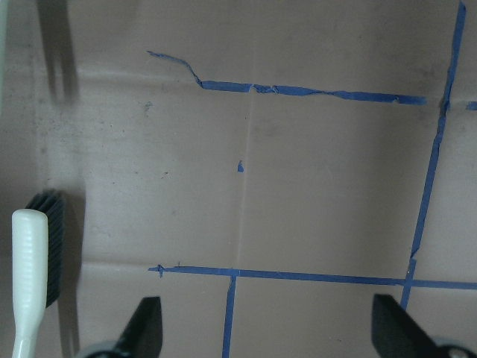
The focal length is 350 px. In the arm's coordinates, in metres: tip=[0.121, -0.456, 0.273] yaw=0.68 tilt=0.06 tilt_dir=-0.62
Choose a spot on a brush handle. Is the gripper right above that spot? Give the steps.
Brush handle: at (28, 223)
Going straight down, the gripper lands at: (246, 188)
Error right in the image ≈ -0.245 m
Error up in the image ≈ -0.023 m
Image right, in the arm's axes = (cos(yaw), sin(yaw)) = (cos(0.68), sin(0.68)) = (0.778, 0.629)
Image up, in the arm's axes = (-sin(yaw), cos(yaw)) = (-0.629, 0.778)
Move = error right · image right + error up · image up = -0.245 · (0.778, 0.629) + (-0.023) · (-0.629, 0.778) = (-0.176, -0.172) m
Target = tip + move = (0.121, -0.456) + (-0.176, -0.172) = (-0.055, -0.628) m
Distance to move = √((-0.176)² + (-0.172)²) = 0.246 m
Lined up (within 0.02 m)? 0.246 ≥ 0.02, so no
